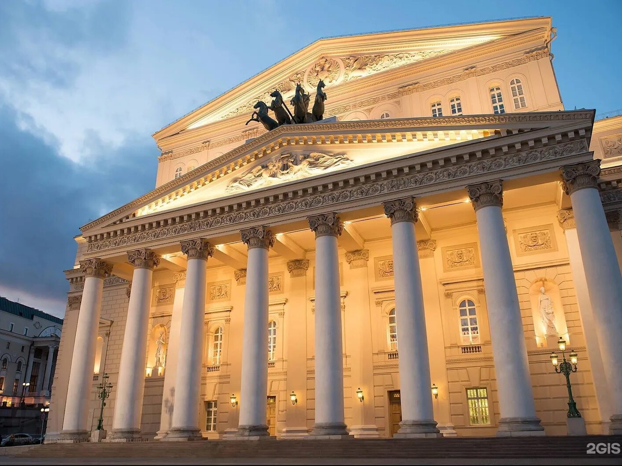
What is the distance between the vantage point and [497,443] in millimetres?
14638

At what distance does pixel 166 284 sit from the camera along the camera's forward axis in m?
30.1

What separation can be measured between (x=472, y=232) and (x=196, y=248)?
13142 millimetres

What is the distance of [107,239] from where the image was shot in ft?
86.5

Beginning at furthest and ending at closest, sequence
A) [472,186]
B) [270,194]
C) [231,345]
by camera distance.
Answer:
1. [231,345]
2. [270,194]
3. [472,186]

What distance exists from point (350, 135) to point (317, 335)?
29.1 feet

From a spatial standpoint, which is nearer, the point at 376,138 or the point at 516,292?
the point at 516,292

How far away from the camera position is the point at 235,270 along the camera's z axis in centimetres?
2849

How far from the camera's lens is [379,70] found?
3131 centimetres

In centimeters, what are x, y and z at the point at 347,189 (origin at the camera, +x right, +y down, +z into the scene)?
(154, -186, 2137)

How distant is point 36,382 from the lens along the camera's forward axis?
56.6 metres

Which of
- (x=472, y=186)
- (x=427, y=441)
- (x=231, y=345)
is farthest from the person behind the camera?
(x=231, y=345)

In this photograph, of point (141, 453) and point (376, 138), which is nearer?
point (141, 453)

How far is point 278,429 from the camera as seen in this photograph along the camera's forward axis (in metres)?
24.6

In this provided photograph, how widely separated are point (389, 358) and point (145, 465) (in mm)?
12486

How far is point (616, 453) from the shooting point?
12.7 meters

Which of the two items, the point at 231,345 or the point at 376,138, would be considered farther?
the point at 231,345

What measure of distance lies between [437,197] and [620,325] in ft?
25.2

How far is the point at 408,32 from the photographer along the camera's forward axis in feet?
99.9

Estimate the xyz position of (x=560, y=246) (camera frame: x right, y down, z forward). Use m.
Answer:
(10.90, 0.59, 21.78)

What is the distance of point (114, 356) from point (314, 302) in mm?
14032

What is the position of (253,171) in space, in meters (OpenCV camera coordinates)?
(-2.79, -3.01, 24.28)

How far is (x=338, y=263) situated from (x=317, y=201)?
2.83m
